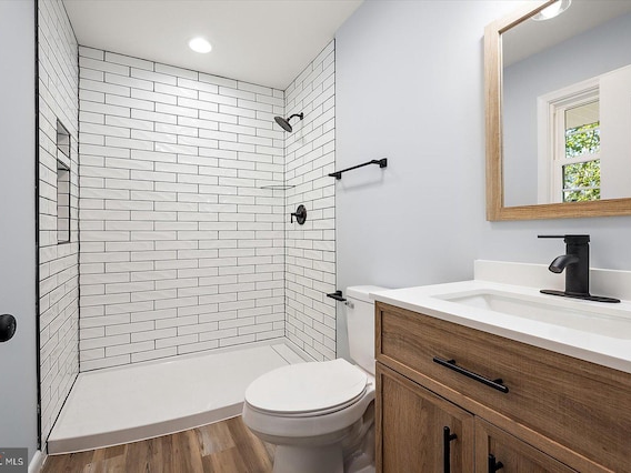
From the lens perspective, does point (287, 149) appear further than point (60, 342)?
Yes

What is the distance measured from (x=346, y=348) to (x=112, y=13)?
2.66 meters

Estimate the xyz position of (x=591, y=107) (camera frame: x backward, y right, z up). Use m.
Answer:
(-1.03, 0.85, 0.40)

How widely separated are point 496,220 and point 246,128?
7.73ft

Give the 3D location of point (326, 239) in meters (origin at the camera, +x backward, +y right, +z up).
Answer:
(-2.42, 0.08, -0.02)

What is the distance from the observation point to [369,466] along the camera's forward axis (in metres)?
1.50

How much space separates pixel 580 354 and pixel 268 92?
309 centimetres

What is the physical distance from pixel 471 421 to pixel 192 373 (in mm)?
2216

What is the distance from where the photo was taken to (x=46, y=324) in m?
1.60

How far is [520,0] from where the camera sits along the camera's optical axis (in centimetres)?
119

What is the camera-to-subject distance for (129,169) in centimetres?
254

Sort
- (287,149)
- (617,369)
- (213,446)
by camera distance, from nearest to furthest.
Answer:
(617,369) < (213,446) < (287,149)

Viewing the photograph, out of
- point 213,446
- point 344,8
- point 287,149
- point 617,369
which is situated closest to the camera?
point 617,369

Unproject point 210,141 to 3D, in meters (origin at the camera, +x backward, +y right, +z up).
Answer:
(-2.81, -0.92, 0.83)

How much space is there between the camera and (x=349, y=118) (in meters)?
2.13

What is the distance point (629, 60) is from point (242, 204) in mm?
2546

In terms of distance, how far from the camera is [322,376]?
1.49 meters

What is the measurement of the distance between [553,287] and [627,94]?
0.60 meters

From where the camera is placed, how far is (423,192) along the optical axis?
5.19 feet

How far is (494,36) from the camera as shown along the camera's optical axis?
1.25 metres

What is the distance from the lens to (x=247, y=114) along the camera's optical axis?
2.97 m

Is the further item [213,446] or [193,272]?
[193,272]

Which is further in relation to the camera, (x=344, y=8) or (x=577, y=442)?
(x=344, y=8)
